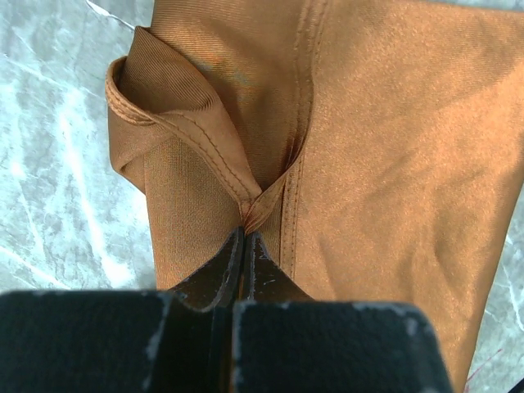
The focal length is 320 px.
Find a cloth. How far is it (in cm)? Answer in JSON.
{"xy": [350, 130], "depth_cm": 14.4}
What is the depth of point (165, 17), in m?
0.125
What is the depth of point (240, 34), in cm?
12.9
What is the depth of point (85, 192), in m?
0.153
